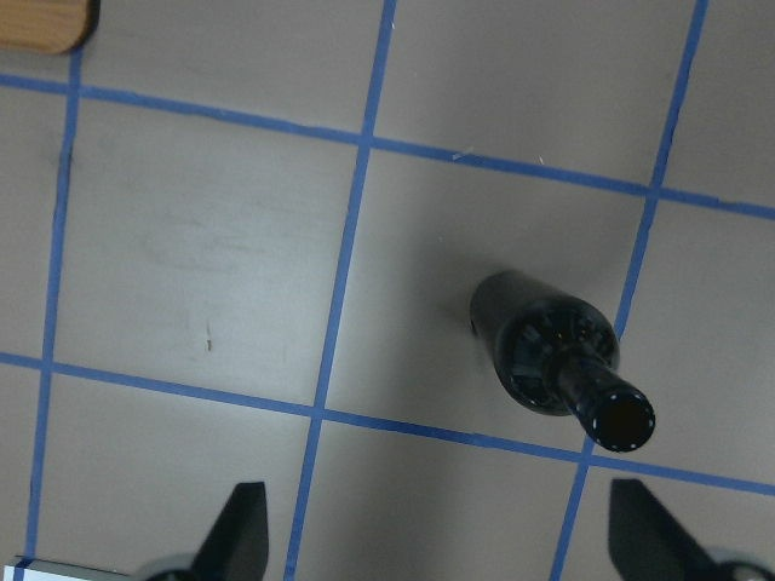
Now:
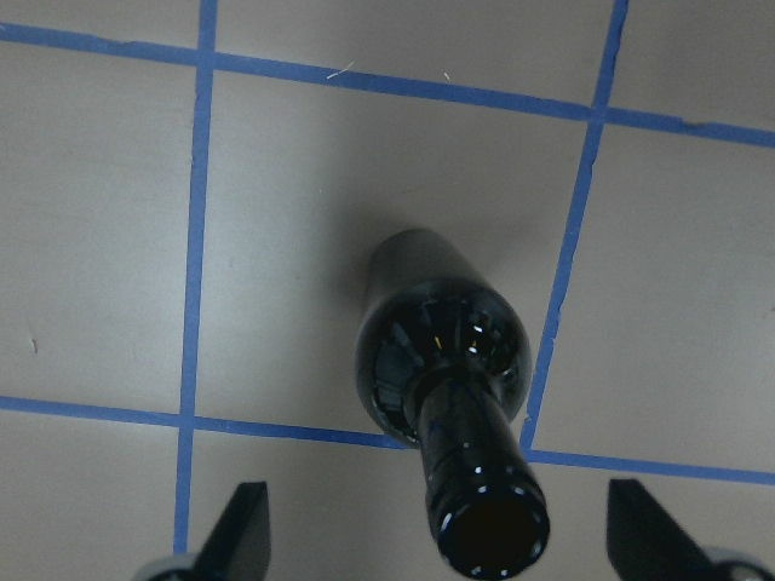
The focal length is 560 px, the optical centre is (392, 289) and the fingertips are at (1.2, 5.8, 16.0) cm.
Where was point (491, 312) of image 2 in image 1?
[594, 319]
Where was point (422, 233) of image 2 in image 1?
[517, 273]
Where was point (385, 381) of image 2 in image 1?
[522, 364]
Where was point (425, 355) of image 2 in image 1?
[553, 343]
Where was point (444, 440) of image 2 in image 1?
[582, 379]
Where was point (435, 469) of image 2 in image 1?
[579, 394]
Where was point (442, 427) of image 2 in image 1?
[579, 374]
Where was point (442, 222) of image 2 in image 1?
[532, 266]
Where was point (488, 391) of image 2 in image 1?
[599, 363]
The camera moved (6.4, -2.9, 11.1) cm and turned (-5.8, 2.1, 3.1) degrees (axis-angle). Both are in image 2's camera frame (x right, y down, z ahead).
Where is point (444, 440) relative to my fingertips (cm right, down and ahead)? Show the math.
Match in image 1: (582, 379)
Lens distortion: small
Without the rotation = (582, 379) rotated by (5.8, -2.1, -3.1) degrees = (561, 311)
Parallax in y = 311 − 440 = -129 px
Pixels from centre = 311 − 289 = 22 px
Depth = (focal length × move down − pixels from centre × move ahead) ÷ parallax = (560 × (-2.9) − 22 × 11.1) ÷ (-129) = (-1624 − 244.2) ÷ (-129) = -1868.2 ÷ (-129) = 14.5 cm
Right of the camera = (x − centre x) × depth ÷ focal length = (444 − 392) × 14.5 ÷ 560 = 1.3 cm
Down from the camera = (y − centre y) × depth ÷ focal length = (440 − 289) × 14.5 ÷ 560 = 3.9 cm
From the fingertips = (right, down, depth) − fingertips = (1.3, 3.9, 14.5) − (1.2, 5.8, 16.0) = (0.1, -1.9, -1.5) cm
Would the fingertips close on that exact spot? no
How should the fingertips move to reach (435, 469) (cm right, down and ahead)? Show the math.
Match in image 1: (579, 394)
Lens distortion: small
Without the rotation = (579, 394) rotated by (5.8, -2.1, -3.1) degrees = (558, 326)
Parallax in y = 326 − 469 = -143 px
Pixels from centre = 326 − 289 = 37 px
Depth = (focal length × move down − pixels from centre × move ahead) ÷ parallax = (560 × (-2.9) − 37 × 11.1) ÷ (-143) = (-1624 − 410.7) ÷ (-143) = -2034.7 ÷ (-143) = 14.2 cm
Right of the camera = (x − centre x) × depth ÷ focal length = (435 − 392) × 14.2 ÷ 560 = 1.1 cm
Down from the camera = (y − centre y) × depth ÷ focal length = (469 − 289) × 14.2 ÷ 560 = 4.6 cm
From the fingertips = (right, down, depth) − fingertips = (1.1, 4.6, 14.2) − (1.2, 5.8, 16.0) = (-0.1, -1.2, -1.8) cm
Would the fingertips close on that exact spot? maybe
